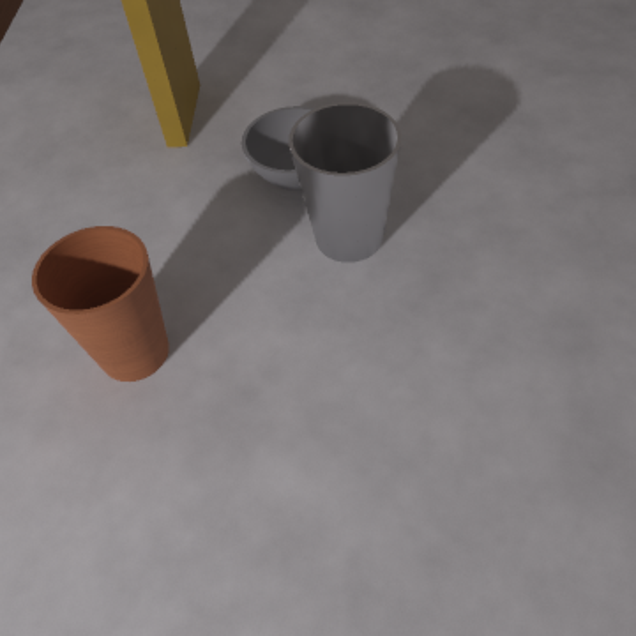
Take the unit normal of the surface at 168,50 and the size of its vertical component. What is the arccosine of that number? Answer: 89°.
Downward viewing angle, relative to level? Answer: 54°.
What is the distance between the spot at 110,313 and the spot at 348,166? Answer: 23.1 cm.
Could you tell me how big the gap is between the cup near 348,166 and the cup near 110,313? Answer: 12.0 cm.
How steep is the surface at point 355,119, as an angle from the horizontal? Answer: 83°.
